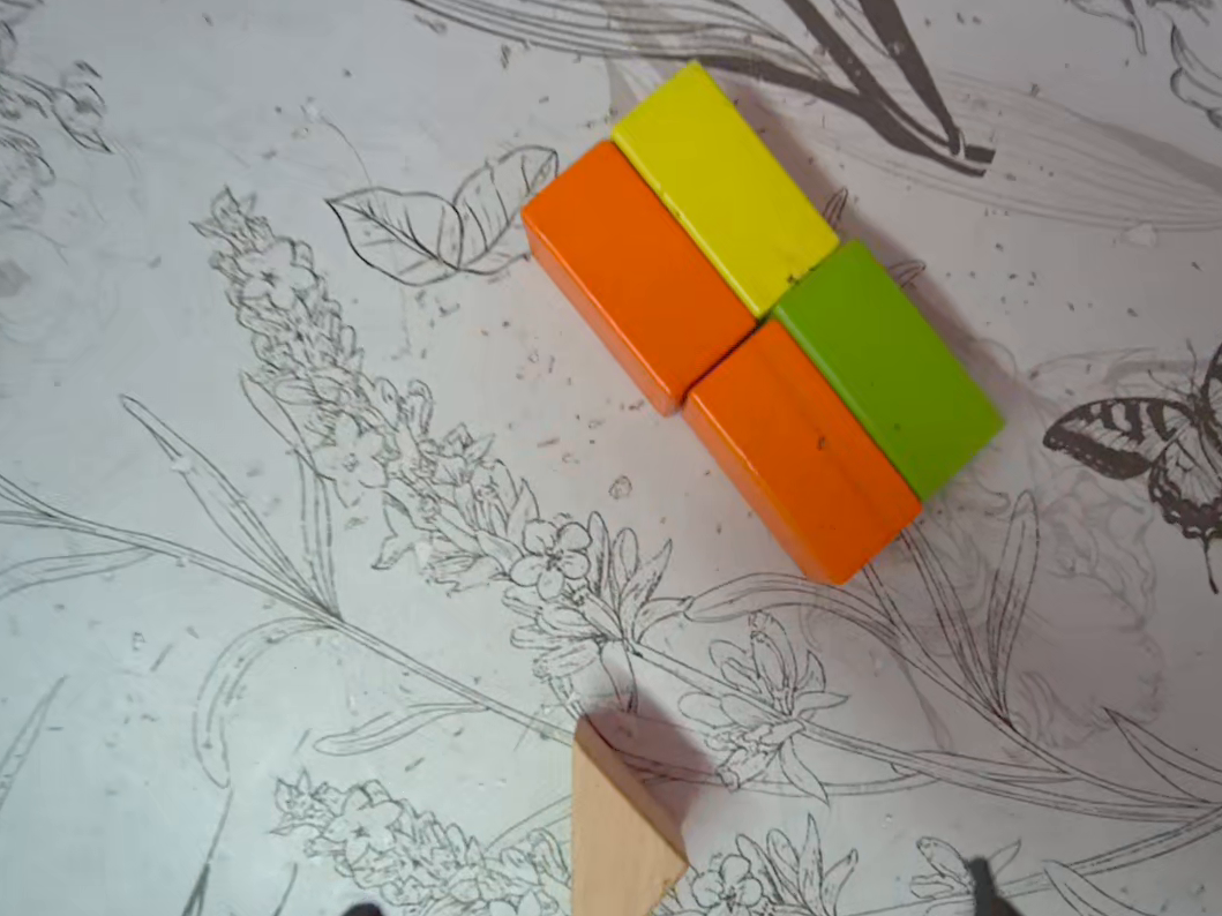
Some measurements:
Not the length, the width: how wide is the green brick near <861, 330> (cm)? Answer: Roughly 2.9cm
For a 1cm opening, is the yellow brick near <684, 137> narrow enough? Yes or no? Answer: No
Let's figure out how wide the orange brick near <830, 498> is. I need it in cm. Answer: Roughly 3.4cm
